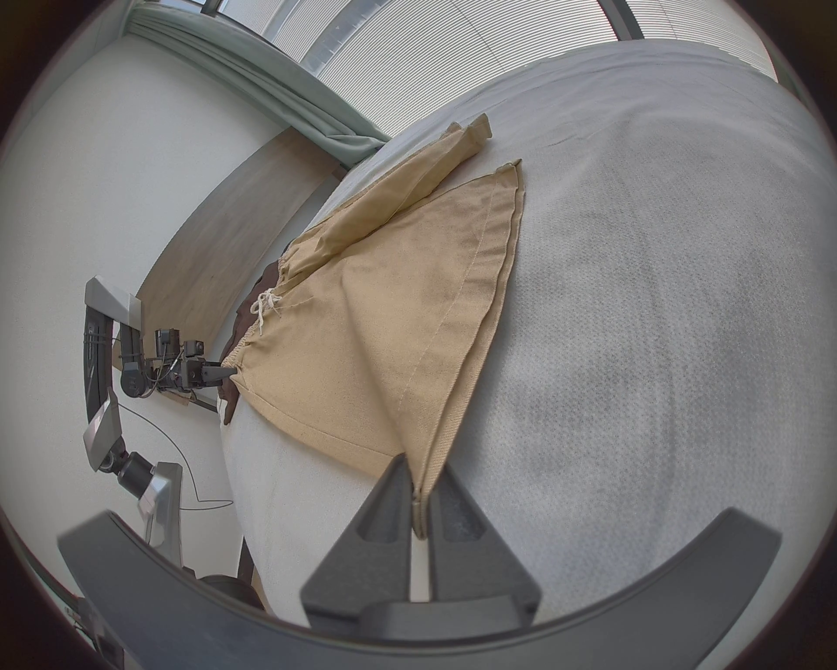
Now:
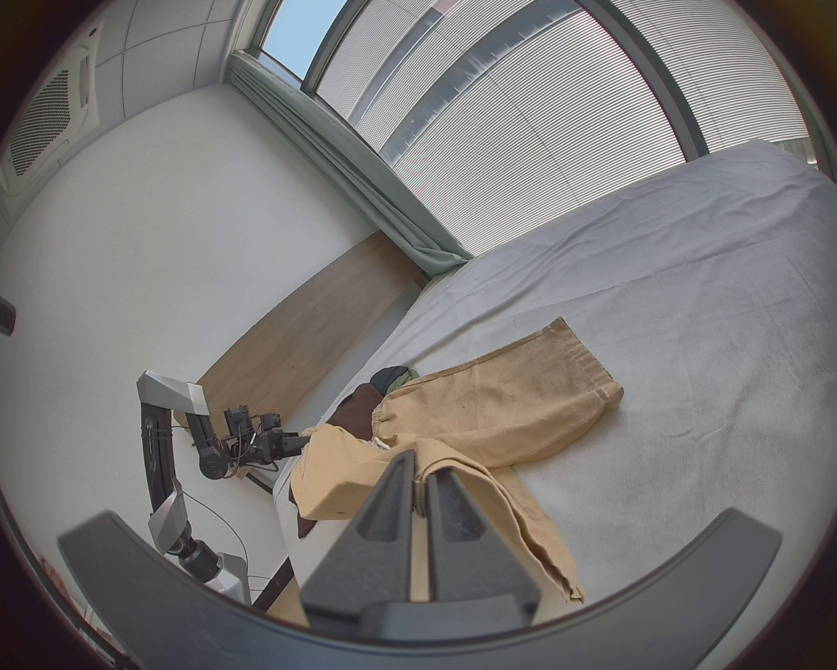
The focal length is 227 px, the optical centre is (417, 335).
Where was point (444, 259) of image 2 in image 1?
[360, 144]
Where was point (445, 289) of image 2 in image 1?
[361, 170]
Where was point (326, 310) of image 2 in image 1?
[238, 213]
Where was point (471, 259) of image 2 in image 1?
[388, 141]
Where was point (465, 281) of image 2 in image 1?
[379, 156]
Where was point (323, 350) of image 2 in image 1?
[240, 254]
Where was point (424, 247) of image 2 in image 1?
[338, 134]
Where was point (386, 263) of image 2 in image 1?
[299, 158]
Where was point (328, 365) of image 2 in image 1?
[248, 268]
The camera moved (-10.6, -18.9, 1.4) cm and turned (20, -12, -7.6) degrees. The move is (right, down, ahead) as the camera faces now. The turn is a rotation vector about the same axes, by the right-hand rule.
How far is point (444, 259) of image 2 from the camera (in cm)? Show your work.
Match in image 1: (360, 144)
Lens distortion: too large to triangulate
Depth by eye: about 125.2 cm
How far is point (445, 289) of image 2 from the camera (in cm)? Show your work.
Match in image 1: (361, 170)
Lens distortion: too large to triangulate
Depth by eye: about 109.8 cm
